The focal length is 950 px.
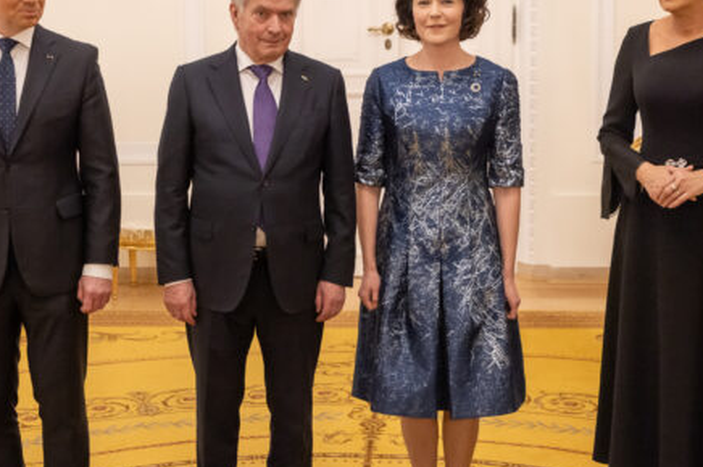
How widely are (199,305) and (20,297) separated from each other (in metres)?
0.48

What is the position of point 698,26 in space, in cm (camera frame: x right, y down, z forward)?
(94, -56, 258)

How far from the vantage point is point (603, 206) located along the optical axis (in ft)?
9.46

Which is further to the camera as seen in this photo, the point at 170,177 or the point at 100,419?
the point at 100,419

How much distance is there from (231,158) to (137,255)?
202 inches

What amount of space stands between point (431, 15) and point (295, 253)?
2.43 feet

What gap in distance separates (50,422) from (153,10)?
4873 mm

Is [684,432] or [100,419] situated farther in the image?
[100,419]

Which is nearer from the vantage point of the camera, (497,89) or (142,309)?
(497,89)

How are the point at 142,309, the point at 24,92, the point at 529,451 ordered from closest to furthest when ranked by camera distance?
1. the point at 24,92
2. the point at 529,451
3. the point at 142,309

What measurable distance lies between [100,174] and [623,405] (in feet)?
5.19

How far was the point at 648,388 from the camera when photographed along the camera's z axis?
8.83 feet

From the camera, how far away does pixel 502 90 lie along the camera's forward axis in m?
2.65

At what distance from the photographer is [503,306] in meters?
2.67

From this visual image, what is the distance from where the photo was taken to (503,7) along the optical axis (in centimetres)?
677

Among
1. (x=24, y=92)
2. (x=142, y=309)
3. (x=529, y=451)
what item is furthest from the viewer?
(x=142, y=309)

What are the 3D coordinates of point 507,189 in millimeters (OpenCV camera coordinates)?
(438, -125, 2682)

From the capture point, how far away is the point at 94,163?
8.36ft

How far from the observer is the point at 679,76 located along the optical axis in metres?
2.56

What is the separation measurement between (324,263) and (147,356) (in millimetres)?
2628

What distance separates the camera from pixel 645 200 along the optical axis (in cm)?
265

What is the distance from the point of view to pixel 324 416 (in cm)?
406

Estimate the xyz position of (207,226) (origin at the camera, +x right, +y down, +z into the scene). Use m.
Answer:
(-0.38, -0.02, 2.51)
